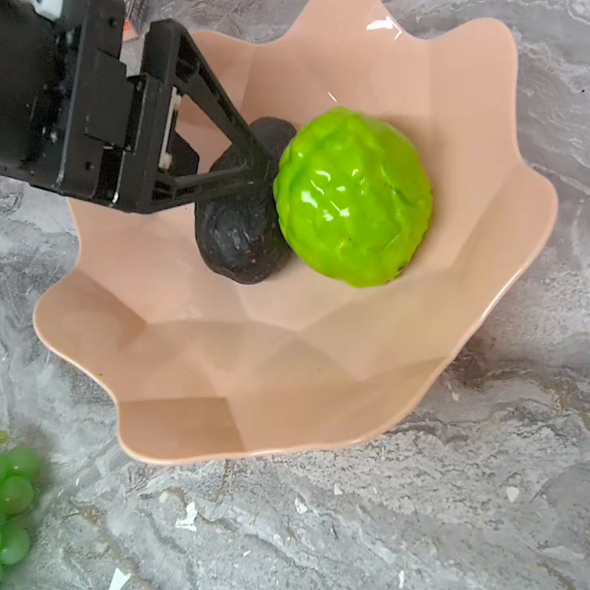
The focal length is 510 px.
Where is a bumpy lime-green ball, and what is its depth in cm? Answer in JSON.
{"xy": [355, 196], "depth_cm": 23.0}
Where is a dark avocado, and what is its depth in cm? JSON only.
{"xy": [238, 231], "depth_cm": 26.2}
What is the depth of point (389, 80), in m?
0.281
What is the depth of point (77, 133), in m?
0.181
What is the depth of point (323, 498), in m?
0.248
